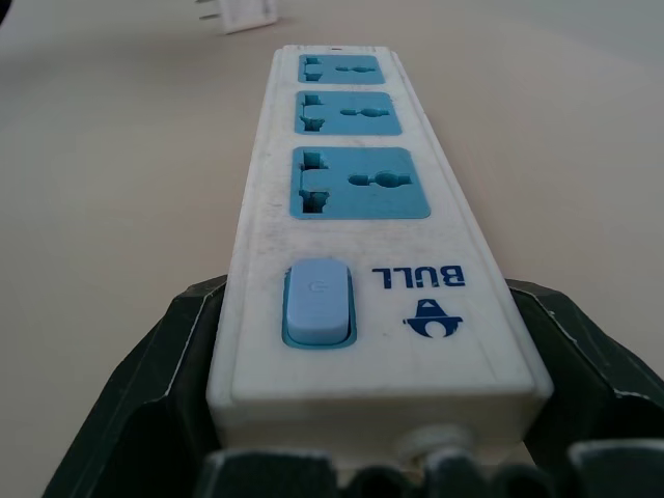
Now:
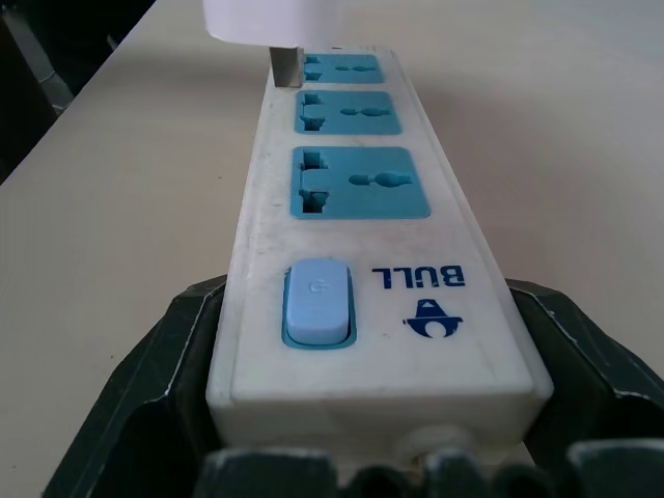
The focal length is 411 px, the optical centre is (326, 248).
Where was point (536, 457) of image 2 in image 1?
on the gripper
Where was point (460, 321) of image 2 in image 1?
on the gripper
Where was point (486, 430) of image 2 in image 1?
on the gripper
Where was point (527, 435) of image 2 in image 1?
on the gripper
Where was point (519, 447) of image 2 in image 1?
on the gripper
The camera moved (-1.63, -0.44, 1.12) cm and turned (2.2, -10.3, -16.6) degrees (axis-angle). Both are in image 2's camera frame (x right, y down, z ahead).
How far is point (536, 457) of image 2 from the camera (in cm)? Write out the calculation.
Same point in image 1: it moves with the camera, so can't triangulate
Depth by eye ≈ 6.7 cm
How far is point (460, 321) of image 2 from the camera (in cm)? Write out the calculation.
Same point in image 1: it moves with the camera, so can't triangulate
Depth by eye ≈ 6.9 cm
